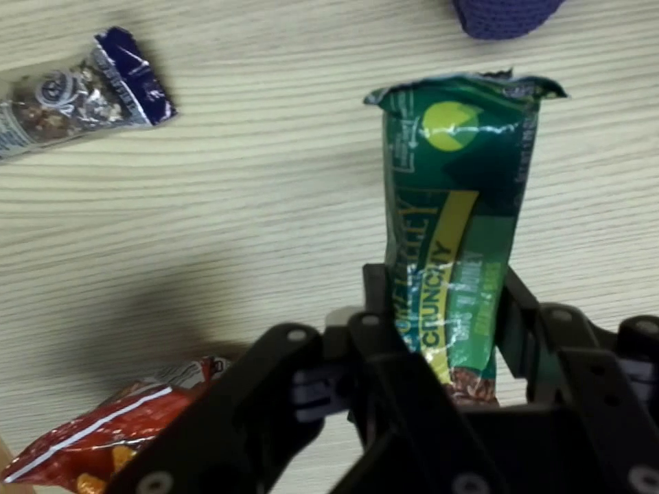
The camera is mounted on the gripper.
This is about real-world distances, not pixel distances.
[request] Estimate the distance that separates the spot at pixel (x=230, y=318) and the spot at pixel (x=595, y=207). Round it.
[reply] 23 cm
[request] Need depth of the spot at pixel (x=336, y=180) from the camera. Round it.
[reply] 28 cm
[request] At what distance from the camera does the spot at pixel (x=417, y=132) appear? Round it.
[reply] 12 cm
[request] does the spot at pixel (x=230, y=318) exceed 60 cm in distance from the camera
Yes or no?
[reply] no
